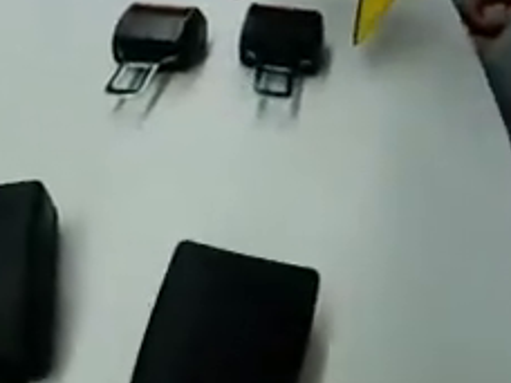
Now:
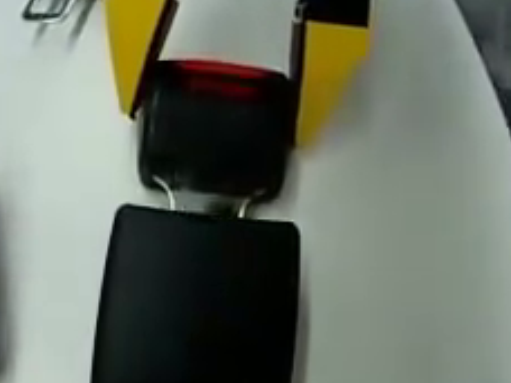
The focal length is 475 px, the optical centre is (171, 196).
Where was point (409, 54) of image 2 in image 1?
[441, 135]
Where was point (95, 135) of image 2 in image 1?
[157, 193]
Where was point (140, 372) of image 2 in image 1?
[164, 371]
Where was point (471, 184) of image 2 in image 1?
[487, 252]
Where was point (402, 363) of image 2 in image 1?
out of view
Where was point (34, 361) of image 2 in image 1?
[83, 367]
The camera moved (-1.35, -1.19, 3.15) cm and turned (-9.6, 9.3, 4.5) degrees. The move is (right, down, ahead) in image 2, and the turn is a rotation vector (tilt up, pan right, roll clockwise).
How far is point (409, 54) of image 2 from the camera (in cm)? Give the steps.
Match in image 1: (441, 135)
Lens distortion: too large to triangulate
Estimated depth ≈ 20.9 cm
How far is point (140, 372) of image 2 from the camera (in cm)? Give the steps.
Match in image 1: (164, 371)
Lens distortion: too large to triangulate
Estimated depth ≈ 10.7 cm
